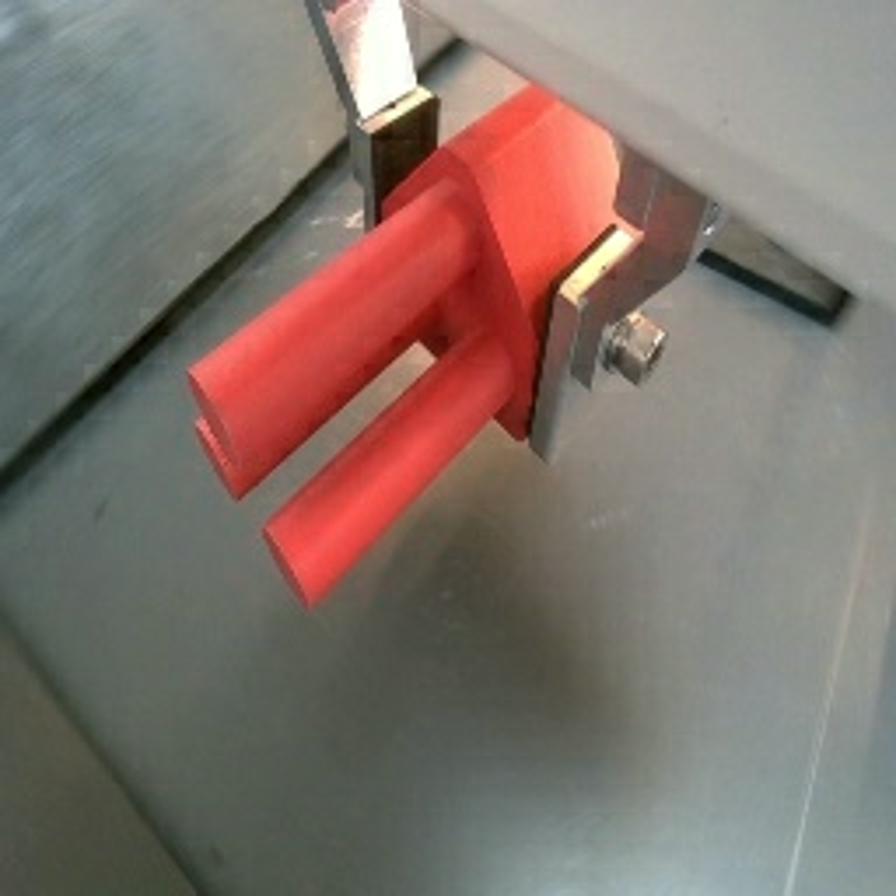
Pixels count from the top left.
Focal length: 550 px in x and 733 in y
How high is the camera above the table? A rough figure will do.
16 cm.

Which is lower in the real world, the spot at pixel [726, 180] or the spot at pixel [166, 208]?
The spot at pixel [166, 208].

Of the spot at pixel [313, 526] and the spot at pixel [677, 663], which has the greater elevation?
The spot at pixel [313, 526].

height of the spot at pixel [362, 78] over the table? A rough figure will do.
10 cm.

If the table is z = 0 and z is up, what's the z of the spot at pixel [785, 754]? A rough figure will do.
0 cm.

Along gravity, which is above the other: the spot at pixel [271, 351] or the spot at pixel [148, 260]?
The spot at pixel [271, 351].

